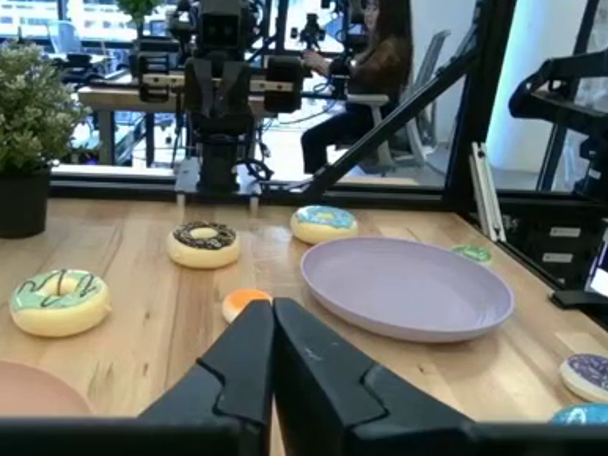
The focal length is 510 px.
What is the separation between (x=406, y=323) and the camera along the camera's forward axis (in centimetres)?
47.2

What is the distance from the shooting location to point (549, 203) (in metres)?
0.838

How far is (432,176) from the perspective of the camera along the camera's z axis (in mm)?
879

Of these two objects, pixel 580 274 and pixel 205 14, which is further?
pixel 580 274

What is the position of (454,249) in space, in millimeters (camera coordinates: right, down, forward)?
(183, 27, 663)

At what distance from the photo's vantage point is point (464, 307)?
0.510 m

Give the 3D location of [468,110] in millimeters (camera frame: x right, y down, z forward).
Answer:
(227, -164, 757)

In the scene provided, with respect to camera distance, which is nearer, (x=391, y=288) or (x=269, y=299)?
(x=269, y=299)

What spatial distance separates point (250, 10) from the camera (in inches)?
22.87

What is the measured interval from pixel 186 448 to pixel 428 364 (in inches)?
16.26

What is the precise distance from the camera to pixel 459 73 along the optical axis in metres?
0.730

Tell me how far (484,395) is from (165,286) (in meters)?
0.293

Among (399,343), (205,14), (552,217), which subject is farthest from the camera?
(552,217)

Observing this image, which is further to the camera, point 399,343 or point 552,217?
point 552,217

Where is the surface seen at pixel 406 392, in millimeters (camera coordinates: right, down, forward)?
(13, 21, 68)

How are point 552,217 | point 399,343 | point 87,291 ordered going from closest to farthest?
point 87,291 → point 399,343 → point 552,217

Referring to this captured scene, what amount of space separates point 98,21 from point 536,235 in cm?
370.4

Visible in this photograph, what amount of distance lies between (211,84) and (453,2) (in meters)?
3.708

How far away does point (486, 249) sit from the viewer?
0.672m

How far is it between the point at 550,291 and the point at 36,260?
550mm

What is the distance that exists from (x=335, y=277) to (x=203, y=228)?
15.8 cm

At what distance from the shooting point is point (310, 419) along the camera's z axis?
74 millimetres

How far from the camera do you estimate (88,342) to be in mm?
388
